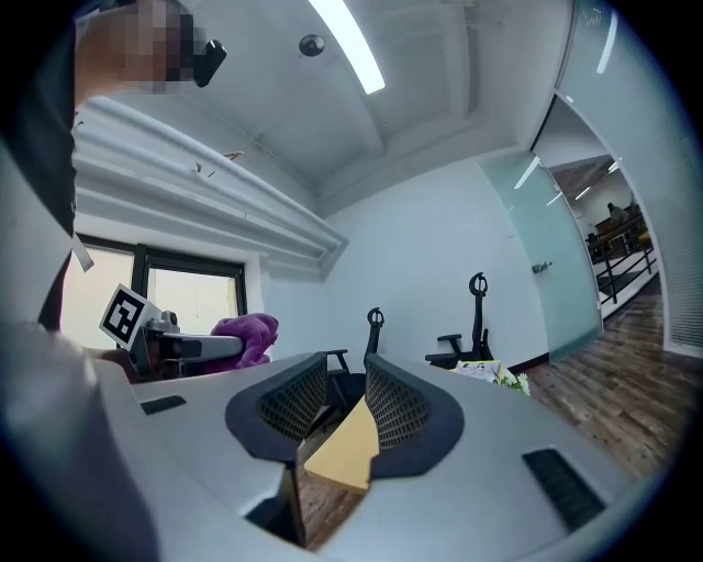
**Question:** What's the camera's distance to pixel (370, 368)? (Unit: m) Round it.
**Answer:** 0.1 m

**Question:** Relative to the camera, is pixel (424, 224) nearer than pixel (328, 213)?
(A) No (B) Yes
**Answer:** (B)

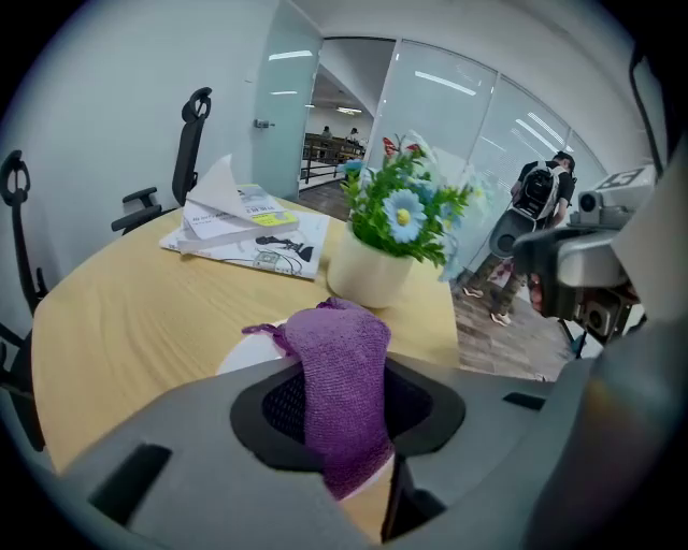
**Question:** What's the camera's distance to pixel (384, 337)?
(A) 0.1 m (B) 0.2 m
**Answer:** (A)

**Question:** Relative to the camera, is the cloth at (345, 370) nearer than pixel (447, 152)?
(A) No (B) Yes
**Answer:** (B)

